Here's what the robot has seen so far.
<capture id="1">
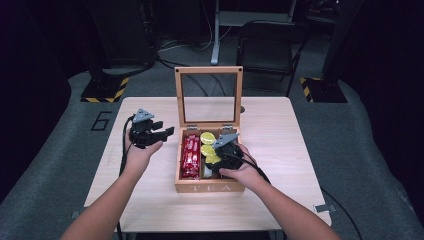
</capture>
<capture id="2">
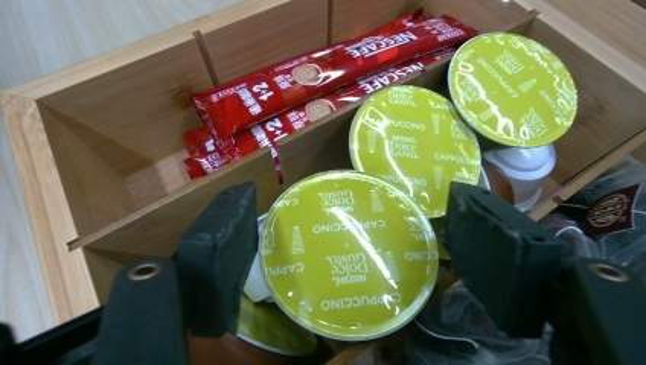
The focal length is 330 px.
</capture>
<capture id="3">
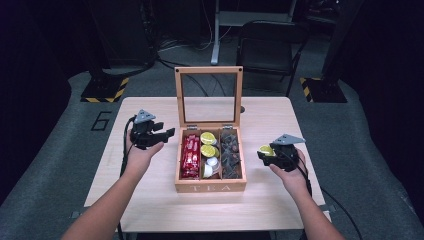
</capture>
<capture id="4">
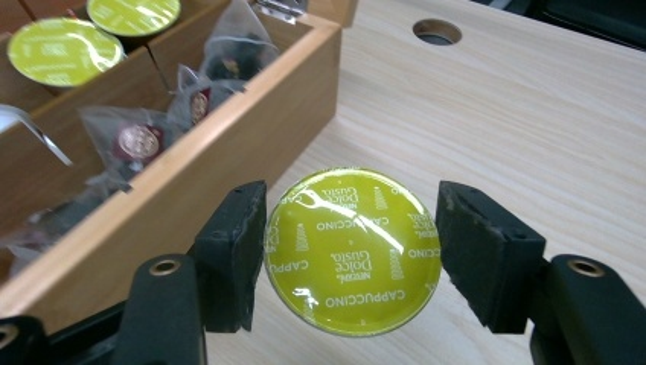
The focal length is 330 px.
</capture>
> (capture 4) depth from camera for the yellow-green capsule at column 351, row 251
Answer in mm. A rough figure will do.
86 mm
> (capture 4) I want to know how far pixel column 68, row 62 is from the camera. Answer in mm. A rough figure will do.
184 mm
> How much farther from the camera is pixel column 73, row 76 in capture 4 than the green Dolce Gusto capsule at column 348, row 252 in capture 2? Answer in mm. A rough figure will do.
97 mm
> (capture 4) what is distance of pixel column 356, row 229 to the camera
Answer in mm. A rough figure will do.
87 mm
